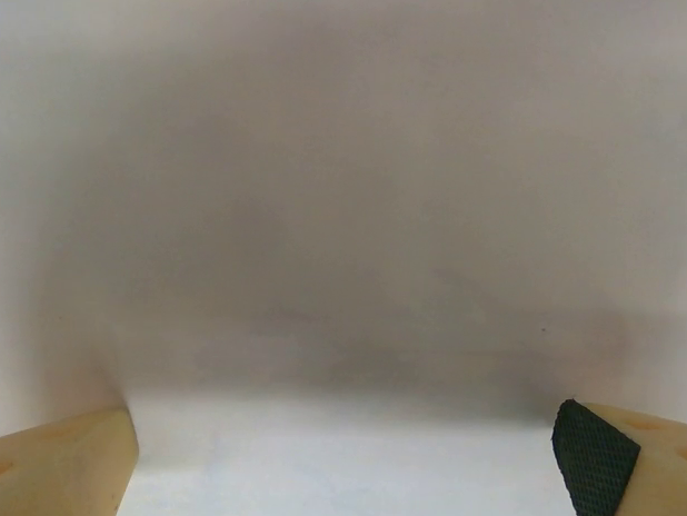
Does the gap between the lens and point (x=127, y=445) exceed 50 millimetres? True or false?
true
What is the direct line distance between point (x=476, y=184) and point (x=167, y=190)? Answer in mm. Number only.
58
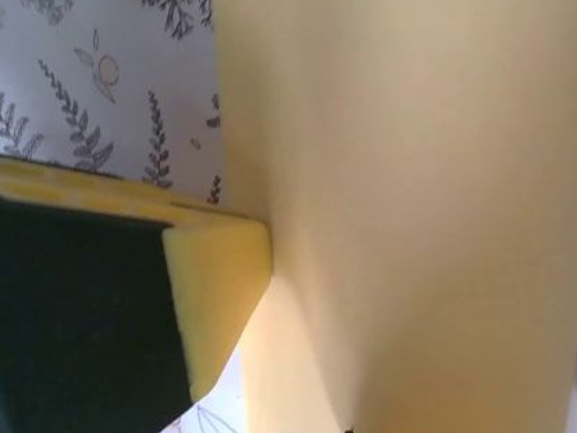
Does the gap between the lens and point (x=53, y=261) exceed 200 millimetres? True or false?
false
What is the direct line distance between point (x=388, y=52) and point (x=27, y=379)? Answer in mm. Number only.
85
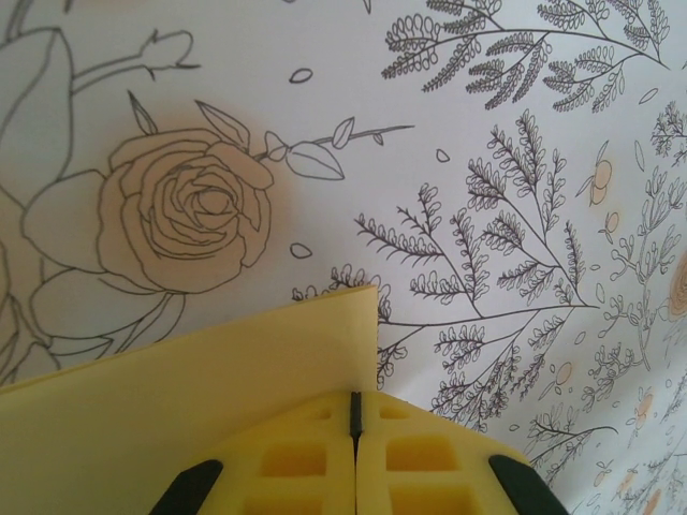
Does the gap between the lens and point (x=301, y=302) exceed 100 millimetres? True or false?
false
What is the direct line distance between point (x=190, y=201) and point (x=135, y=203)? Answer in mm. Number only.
8
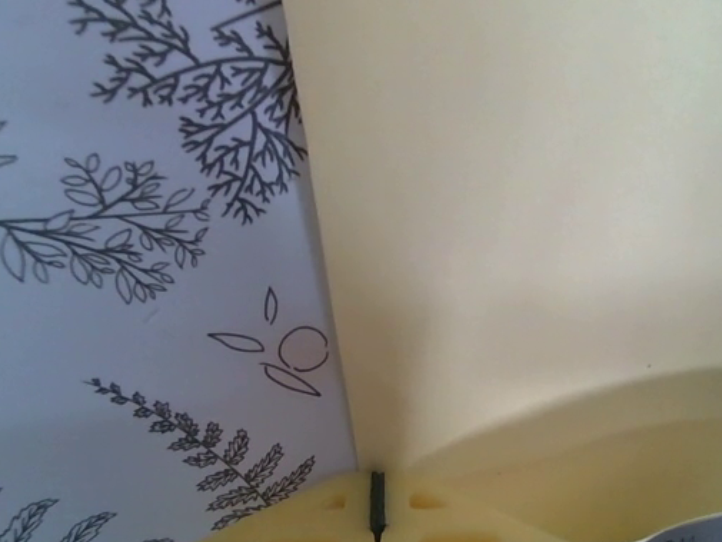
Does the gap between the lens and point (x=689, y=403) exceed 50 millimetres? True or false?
true
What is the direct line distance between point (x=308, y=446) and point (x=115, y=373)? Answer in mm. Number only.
31
